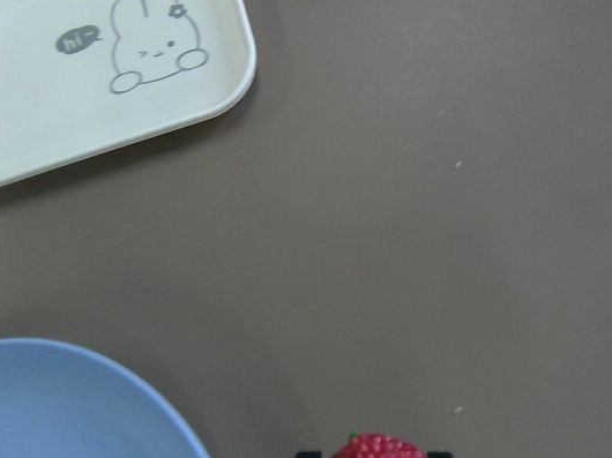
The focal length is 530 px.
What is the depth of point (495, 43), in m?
0.280
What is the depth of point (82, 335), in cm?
28.0
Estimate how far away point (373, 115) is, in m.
0.282
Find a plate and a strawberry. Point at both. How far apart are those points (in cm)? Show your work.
Plate: pixel (107, 34), depth ~ 31.8 cm
Strawberry: pixel (374, 451), depth ~ 14.1 cm
Gap across the image ~ 21.7 cm
Depth gap = 31.8 - 14.1 = 17.7 cm
Straight-line distance = sqrt(gap across the image**2 + depth gap**2) = sqrt(21.7**2 + 17.7**2) = 28.0 cm
